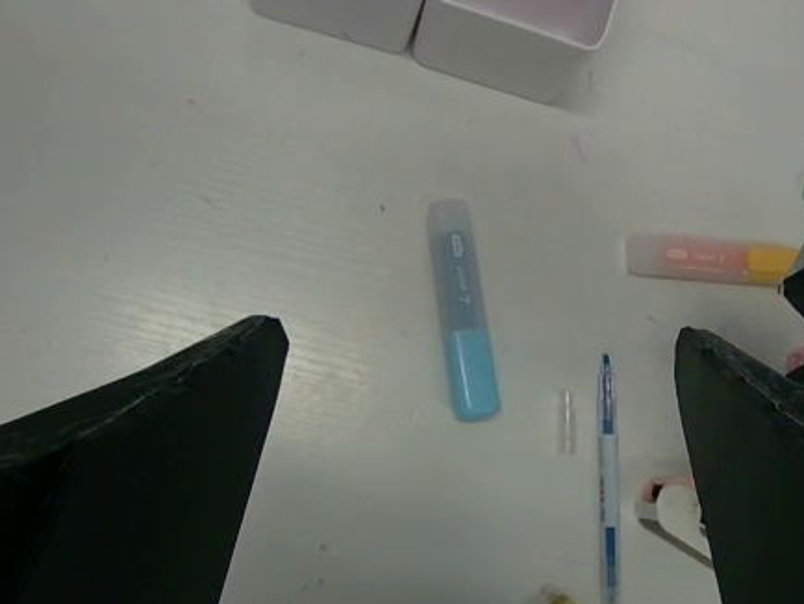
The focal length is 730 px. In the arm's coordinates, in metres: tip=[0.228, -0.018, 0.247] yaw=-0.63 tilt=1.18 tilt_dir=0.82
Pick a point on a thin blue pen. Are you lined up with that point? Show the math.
Thin blue pen: pixel (608, 441)
Spot straight below the gripper: (361, 414)
Offset right in the picture ≈ 0.133 m
Offset up in the picture ≈ -0.012 m
Picture right, in the arm's axes = (cos(yaw), sin(yaw)) = (cos(-0.63), sin(-0.63)) = (0.808, -0.589)
Picture up, in the arm's axes = (-sin(yaw), cos(yaw)) = (0.589, 0.808)
Move = offset right * picture right + offset up * picture up = 0.133 * (0.808, -0.589) + (-0.012) * (0.589, 0.808) = (0.100, -0.088) m
Target = tip + move = (0.228, -0.018) + (0.100, -0.088) = (0.328, -0.106) m
Distance to move = sqrt(0.100^2 + (-0.088)^2) = 0.133 m
Lined up (within 0.02 m)? 0.133 >= 0.02, so no
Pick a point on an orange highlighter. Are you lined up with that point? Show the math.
Orange highlighter: pixel (665, 256)
Spot straight below the gripper: (361, 414)
Offset right in the picture ≈ 0.168 m
Offset up in the picture ≈ 0.094 m
Picture right, in the arm's axes = (cos(yaw), sin(yaw)) = (cos(-0.63), sin(-0.63)) = (0.808, -0.589)
Picture up, in the arm's axes = (-sin(yaw), cos(yaw)) = (0.589, 0.808)
Move = offset right * picture right + offset up * picture up = 0.168 * (0.808, -0.589) + 0.094 * (0.589, 0.808) = (0.191, -0.023) m
Target = tip + move = (0.228, -0.018) + (0.191, -0.023) = (0.419, -0.041) m
Distance to move = sqrt(0.191^2 + (-0.023)^2) = 0.192 m
Lined up (within 0.02 m)? 0.192 >= 0.02, so no
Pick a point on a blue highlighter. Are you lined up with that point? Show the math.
Blue highlighter: pixel (449, 223)
Spot straight below the gripper: (361, 414)
Offset right in the picture ≈ 0.039 m
Offset up in the picture ≈ 0.103 m
Picture right, in the arm's axes = (cos(yaw), sin(yaw)) = (cos(-0.63), sin(-0.63)) = (0.808, -0.589)
Picture up, in the arm's axes = (-sin(yaw), cos(yaw)) = (0.589, 0.808)
Move = offset right * picture right + offset up * picture up = 0.039 * (0.808, -0.589) + 0.103 * (0.589, 0.808) = (0.092, 0.060) m
Target = tip + move = (0.228, -0.018) + (0.092, 0.060) = (0.320, 0.042) m
Distance to move = sqrt(0.092^2 + 0.060^2) = 0.110 m
Lined up (within 0.02 m)? 0.110 >= 0.02, so no
